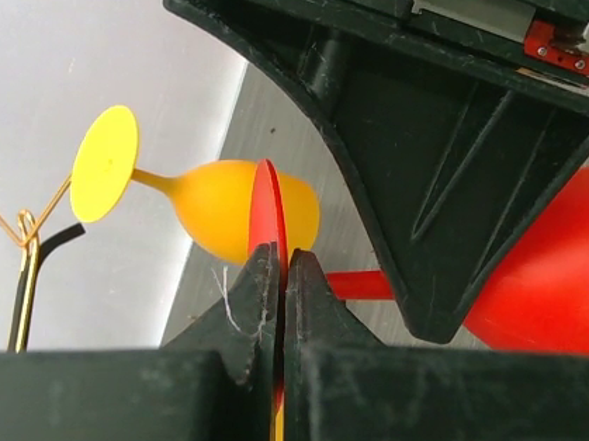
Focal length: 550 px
From the camera's point of view, is the point at (499,174) or the point at (68,298) farther away? -> the point at (68,298)
What's the range from the camera to the point at (518,194)? No need to be exact. -> 0.14 m
Quick one: depth of the point at (510,149)? No need to be exact. -> 0.13 m
